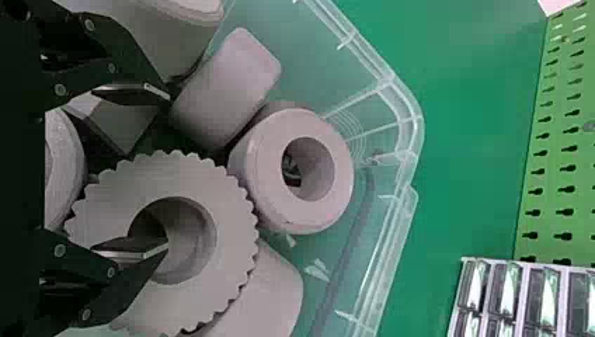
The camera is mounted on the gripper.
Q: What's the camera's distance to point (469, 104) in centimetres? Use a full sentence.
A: The range from the camera to point (469, 104) is 57.6cm.
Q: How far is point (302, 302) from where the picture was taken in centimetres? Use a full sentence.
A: In camera coordinates, point (302, 302) has a depth of 23.9cm.
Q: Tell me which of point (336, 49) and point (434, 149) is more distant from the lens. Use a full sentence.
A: Seen from the camera, of point (336, 49) and point (434, 149) the further one is point (434, 149).
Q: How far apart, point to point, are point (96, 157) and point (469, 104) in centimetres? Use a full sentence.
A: Taking depth into account, point (96, 157) and point (469, 104) are 60.6cm apart.
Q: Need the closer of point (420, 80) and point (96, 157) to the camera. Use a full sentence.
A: From the camera's viewpoint, the closer of point (420, 80) and point (96, 157) is point (96, 157).
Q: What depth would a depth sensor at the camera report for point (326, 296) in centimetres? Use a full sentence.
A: The distance between the camera and point (326, 296) comes out to 22.2cm.
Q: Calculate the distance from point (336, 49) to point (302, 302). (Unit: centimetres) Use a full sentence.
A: Point (336, 49) and point (302, 302) are 20.2cm apart.
